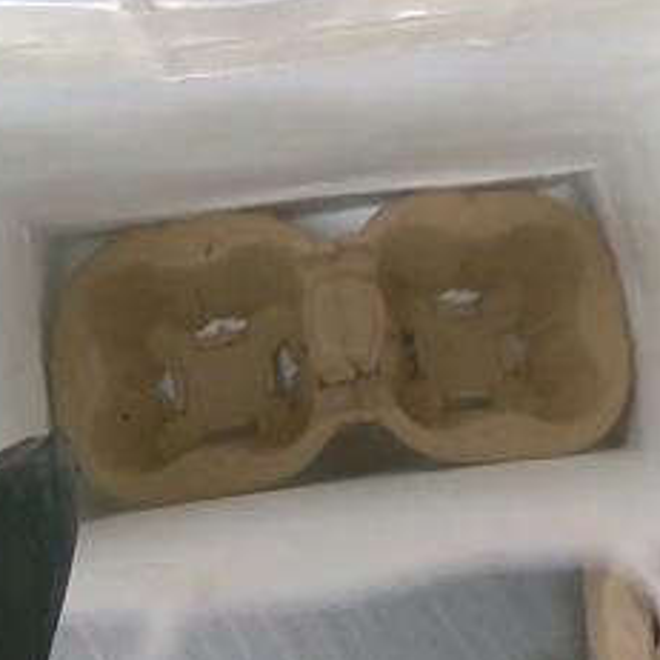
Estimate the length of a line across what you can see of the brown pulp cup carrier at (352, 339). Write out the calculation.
Actual span: about 21.2 cm
Opposite edges: (52, 376), (622, 306)
Span in the image = sqrt((622 - 52)^2 + (376 - 306)^2) = 574 px
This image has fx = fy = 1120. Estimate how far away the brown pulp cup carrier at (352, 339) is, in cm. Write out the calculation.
Depth = focal length * actual span / span in the image = 1120 * 21.2 / 574 = 41.4 cm
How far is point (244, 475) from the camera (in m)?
0.39
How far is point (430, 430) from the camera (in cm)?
39.1
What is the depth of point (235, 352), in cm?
45.4
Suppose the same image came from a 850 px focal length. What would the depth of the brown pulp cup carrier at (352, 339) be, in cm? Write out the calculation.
Depth = focal length * actual span / span in the image = 850 * 21.2 / 574 = 31.4 cm
